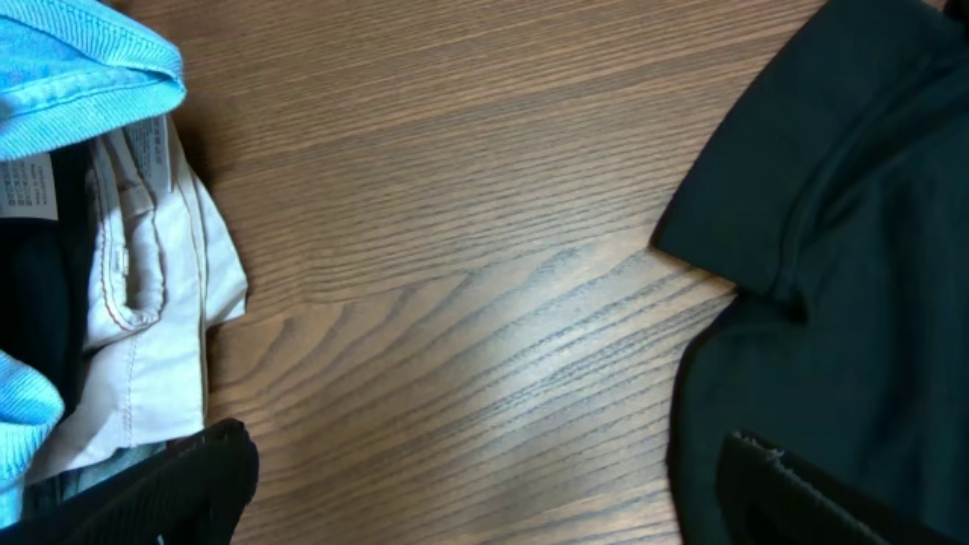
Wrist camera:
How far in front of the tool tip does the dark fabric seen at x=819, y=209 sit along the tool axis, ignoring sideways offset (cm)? roughly 17.4 centimeters
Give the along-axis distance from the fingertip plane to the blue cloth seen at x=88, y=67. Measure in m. roughly 0.121 meters
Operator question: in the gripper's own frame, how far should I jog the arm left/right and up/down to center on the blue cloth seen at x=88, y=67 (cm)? 14.4 centimeters to the left, then 6.2 centimeters up
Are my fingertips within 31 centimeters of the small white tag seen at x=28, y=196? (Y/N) Y
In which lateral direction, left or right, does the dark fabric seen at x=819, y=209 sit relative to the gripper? right
